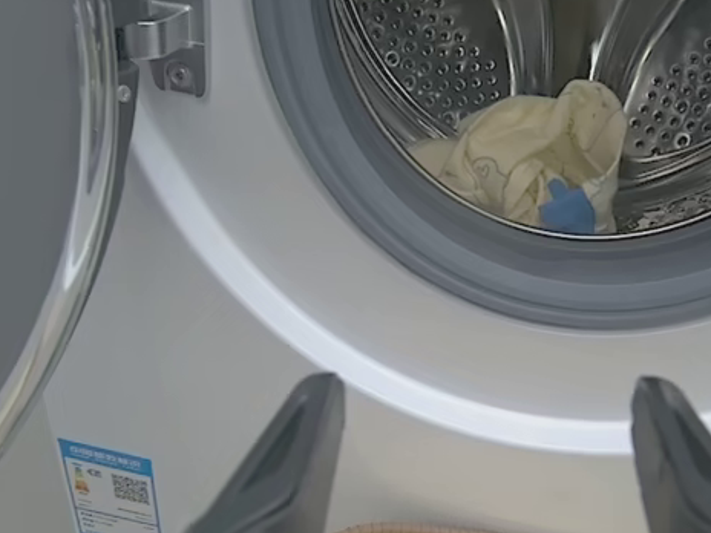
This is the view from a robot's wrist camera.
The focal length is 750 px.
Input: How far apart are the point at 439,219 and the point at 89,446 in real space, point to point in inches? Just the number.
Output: 11.5
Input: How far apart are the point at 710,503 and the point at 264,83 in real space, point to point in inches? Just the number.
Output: 13.3
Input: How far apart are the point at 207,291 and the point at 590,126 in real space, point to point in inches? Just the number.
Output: 10.5
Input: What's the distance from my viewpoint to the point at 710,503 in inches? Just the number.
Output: 3.0
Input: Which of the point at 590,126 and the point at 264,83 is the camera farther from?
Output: point at 590,126
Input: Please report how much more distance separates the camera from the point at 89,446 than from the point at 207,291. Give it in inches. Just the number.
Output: 3.9
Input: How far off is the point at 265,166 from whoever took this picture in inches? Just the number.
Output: 16.1
